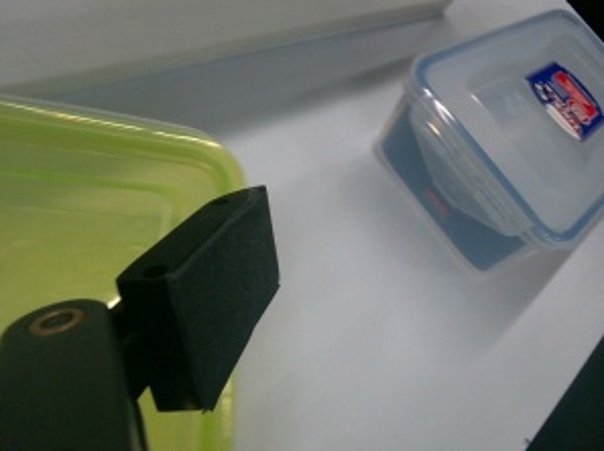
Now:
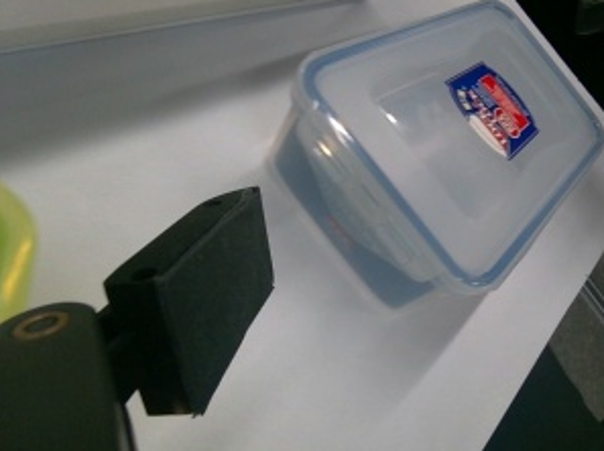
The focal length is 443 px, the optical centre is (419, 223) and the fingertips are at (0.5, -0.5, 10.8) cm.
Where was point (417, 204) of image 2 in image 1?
[508, 174]
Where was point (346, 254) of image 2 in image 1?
[441, 223]
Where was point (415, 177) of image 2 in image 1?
[506, 153]
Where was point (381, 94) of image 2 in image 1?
[475, 86]
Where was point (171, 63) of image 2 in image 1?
[298, 71]
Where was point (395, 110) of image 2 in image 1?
[487, 99]
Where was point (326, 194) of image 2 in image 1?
[431, 167]
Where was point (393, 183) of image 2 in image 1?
[489, 156]
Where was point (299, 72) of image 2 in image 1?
[411, 69]
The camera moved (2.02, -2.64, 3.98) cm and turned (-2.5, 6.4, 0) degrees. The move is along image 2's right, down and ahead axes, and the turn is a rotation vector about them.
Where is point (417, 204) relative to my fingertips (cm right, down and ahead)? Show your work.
Match in image 1: (508, 174)
Lens distortion: small
Corrected for the turn = (508, 174) rotated by (2.5, -6.4, 0) degrees = (458, 155)
Parallax in y = 155 − 204 = -49 px
Pixels from centre = 155 − 223 = -68 px
Depth = (focal length × move down − pixels from centre × move ahead) / parallax = (443 × (-2.64) − (-68) × 3.98) / (-49) = (-1169.52 − (-270.64)) / (-49) = -898.88 / (-49) = 18.3 cm
Right of the camera = (x − centre x) × depth / focal length = (417 − 419) × 18.3 / 443 = -0.1 cm
Down from the camera = (y − centre y) × depth / focal length = (204 − 223) × 18.3 / 443 = -0.8 cm
Offset = (right, down, depth) − fingertips = (-0.1, -0.8, 18.3) − (0.5, -0.5, 10.8) = (-0.6, -0.3, 7.5) cm
Between the fingers? no
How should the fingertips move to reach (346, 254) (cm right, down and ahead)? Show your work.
Match in image 1: (441, 223)
Lens distortion: small
Corrected for the turn = (441, 223) rotated by (2.5, -6.4, 0) degrees = (391, 204)
Parallax in y = 204 − 254 = -50 px
Pixels from centre = 204 − 223 = -19 px
Depth = (focal length × move down − pixels from centre × move ahead) / parallax = (443 × (-2.64) − (-19) × 3.98) / (-50) = (-1169.52 − (-75.62)) / (-50) = -1093.9 / (-50) = 21.9 cm
Right of the camera = (x − centre x) × depth / focal length = (346 − 419) × 21.9 / 443 = -3.6 cm
Down from the camera = (y − centre y) × depth / focal length = (254 − 223) × 21.9 / 443 = 1.5 cm
Offset = (right, down, depth) − fingertips = (-3.6, 1.5, 21.9) − (0.5, -0.5, 10.8) = (-4.1, 2.0, 11.1) cm
Between the fingers? no
